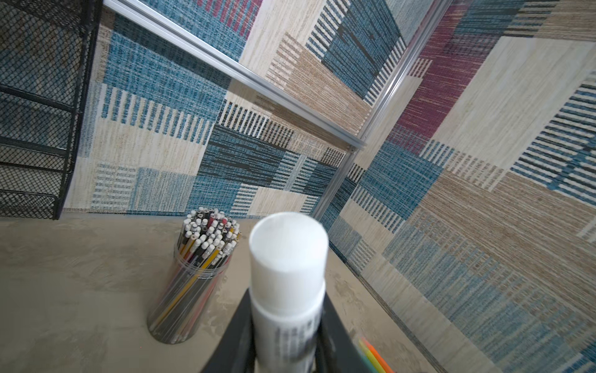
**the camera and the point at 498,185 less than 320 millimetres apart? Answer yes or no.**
no

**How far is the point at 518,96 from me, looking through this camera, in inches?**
21.4 inches

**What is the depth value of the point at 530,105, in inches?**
20.8 inches

